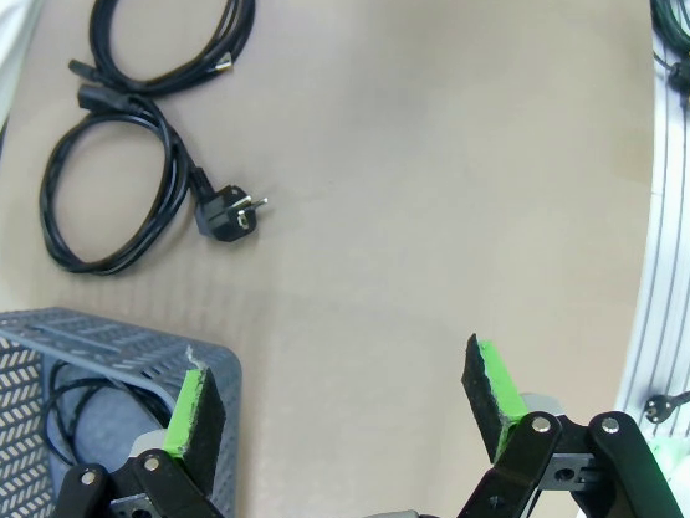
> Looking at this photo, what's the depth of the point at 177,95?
33.4 centimeters
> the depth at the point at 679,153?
42.5 centimeters
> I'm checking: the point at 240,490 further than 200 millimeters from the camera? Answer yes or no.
yes
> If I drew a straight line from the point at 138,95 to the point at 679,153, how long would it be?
57.7 centimeters
